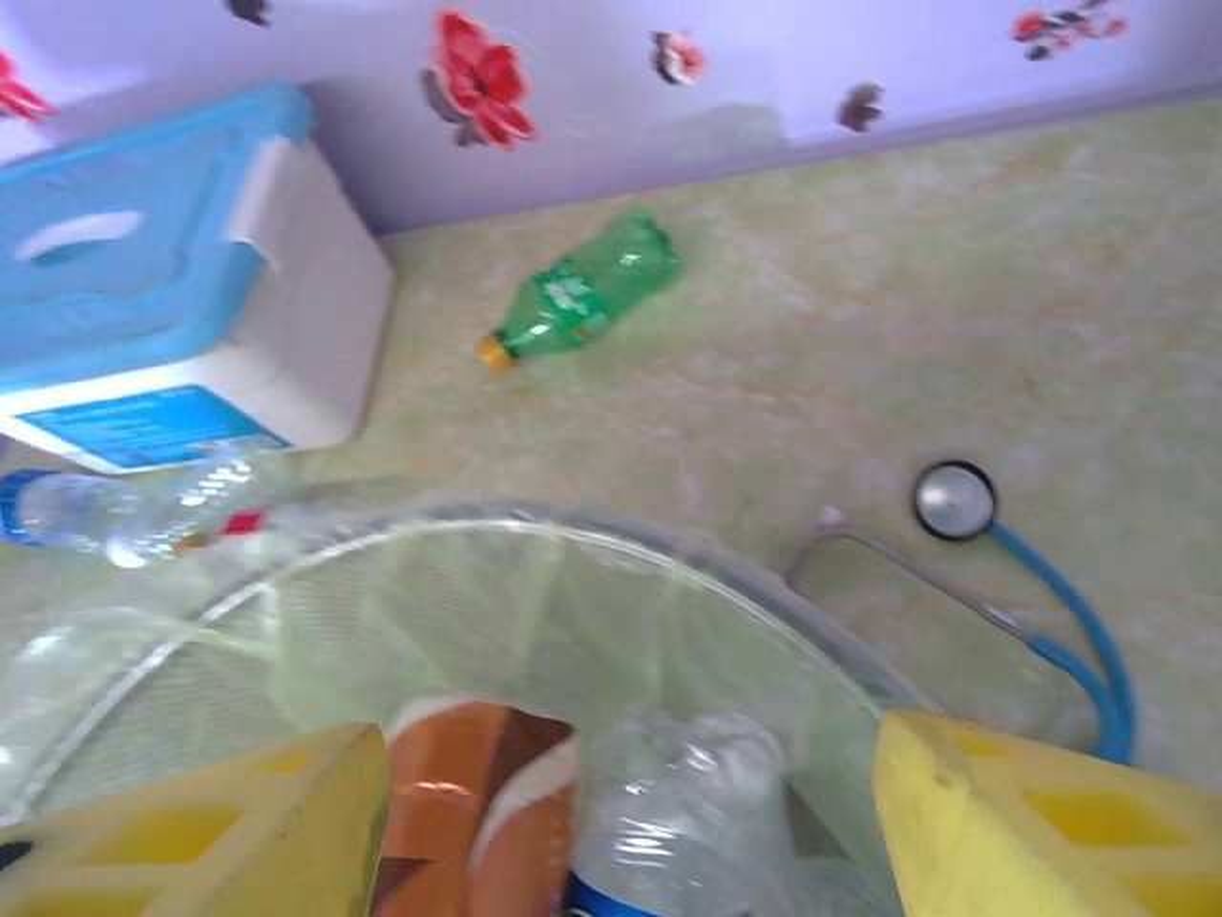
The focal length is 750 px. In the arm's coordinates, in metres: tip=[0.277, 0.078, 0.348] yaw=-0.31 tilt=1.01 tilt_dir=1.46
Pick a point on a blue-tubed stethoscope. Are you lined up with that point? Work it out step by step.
Blue-tubed stethoscope: at (953, 501)
Spot straight below the gripper: (794, 840)
Offset right in the picture ≈ 0.093 m
Offset up in the picture ≈ 0.174 m
Picture right, in the arm's axes = (cos(yaw), sin(yaw)) = (cos(-0.31), sin(-0.31)) = (0.952, -0.305)
Picture up, in the arm's axes = (-sin(yaw), cos(yaw)) = (0.305, 0.952)
Move = offset right · picture right + offset up · picture up = 0.093 · (0.952, -0.305) + 0.174 · (0.305, 0.952) = (0.142, 0.137) m
Target = tip + move = (0.277, 0.078) + (0.142, 0.137) = (0.419, 0.215) m
Distance to move = √(0.142² + 0.137²) = 0.197 m
Lined up (within 0.02 m)? 0.197 ≥ 0.02, so no
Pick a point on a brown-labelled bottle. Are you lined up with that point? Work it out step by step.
Brown-labelled bottle: at (480, 791)
Spot straight below the gripper: (794, 840)
Offset right in the picture ≈ -0.075 m
Offset up in the picture ≈ 0.010 m
Picture right, in the arm's axes = (cos(yaw), sin(yaw)) = (cos(-0.31), sin(-0.31)) = (0.952, -0.305)
Picture up, in the arm's axes = (-sin(yaw), cos(yaw)) = (0.305, 0.952)
Move = offset right · picture right + offset up · picture up = -0.075 · (0.952, -0.305) + 0.010 · (0.305, 0.952) = (-0.068, 0.032) m
Target = tip + move = (0.277, 0.078) + (-0.068, 0.032) = (0.209, 0.110) m
Distance to move = √((-0.068)² + 0.032²) = 0.075 m
Lined up (within 0.02 m)? 0.075 ≥ 0.02, so no
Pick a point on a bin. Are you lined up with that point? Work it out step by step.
Bin: at (575, 545)
Spot straight below the gripper: (794, 840)
Offset right in the picture ≈ -0.030 m
Offset up in the picture ≈ 0.057 m
Picture right, in the arm's axes = (cos(yaw), sin(yaw)) = (cos(-0.31), sin(-0.31)) = (0.952, -0.305)
Picture up, in the arm's axes = (-sin(yaw), cos(yaw)) = (0.305, 0.952)
Move = offset right · picture right + offset up · picture up = -0.030 · (0.952, -0.305) + 0.057 · (0.305, 0.952) = (-0.011, 0.063) m
Target = tip + move = (0.277, 0.078) + (-0.011, 0.063) = (0.266, 0.141) m
Distance to move = √((-0.011)² + 0.063²) = 0.064 m
Lined up (within 0.02 m)? 0.064 ≥ 0.02, so no
